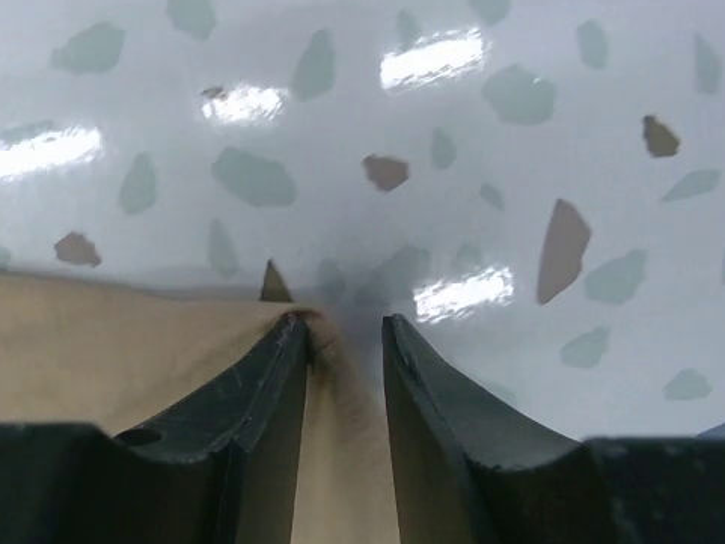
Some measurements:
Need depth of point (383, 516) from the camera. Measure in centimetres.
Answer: Approx. 17.0 cm
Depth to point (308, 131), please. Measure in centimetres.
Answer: Approx. 14.0 cm
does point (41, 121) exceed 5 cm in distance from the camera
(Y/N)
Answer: Y
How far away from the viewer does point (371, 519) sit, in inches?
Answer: Approx. 6.7 in
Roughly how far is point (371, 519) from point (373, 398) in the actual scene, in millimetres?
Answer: Approx. 36 mm
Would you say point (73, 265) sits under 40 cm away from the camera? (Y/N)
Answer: Y
